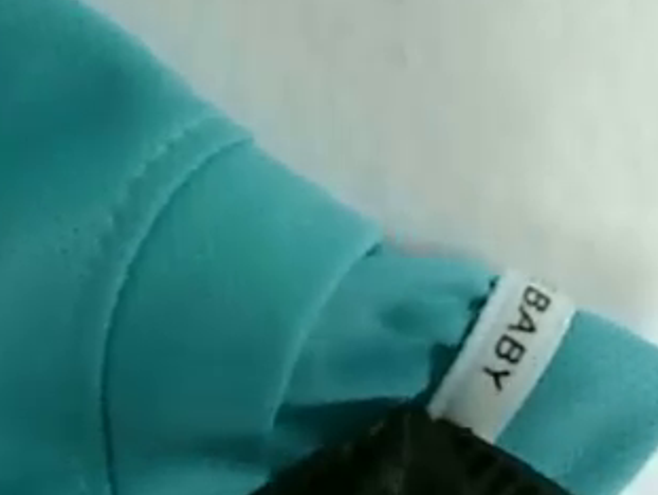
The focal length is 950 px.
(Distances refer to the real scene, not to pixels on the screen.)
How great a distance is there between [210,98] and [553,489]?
0.066 meters

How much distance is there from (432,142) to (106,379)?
5.1cm

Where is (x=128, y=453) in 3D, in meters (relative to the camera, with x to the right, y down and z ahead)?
(-0.025, 0.026, 0.123)

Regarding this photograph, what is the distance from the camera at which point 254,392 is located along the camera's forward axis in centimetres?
12.0

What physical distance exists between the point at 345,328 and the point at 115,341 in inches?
1.09

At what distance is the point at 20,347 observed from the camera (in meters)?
0.122

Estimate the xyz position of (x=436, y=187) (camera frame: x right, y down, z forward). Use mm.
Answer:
(14, -8, 129)

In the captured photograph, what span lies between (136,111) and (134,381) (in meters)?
0.033

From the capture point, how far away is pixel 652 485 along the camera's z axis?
134 millimetres

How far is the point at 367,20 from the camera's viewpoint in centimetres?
12.6

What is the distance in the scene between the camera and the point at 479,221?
12.9cm

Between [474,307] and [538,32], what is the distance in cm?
3.7

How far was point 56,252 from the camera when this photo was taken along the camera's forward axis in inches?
4.75

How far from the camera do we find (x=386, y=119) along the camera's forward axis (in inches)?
5.02

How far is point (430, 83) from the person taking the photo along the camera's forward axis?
0.416 ft

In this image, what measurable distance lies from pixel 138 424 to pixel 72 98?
4.0cm

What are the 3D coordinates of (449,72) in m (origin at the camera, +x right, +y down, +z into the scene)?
(0.016, -0.023, 0.126)

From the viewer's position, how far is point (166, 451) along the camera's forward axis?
123mm
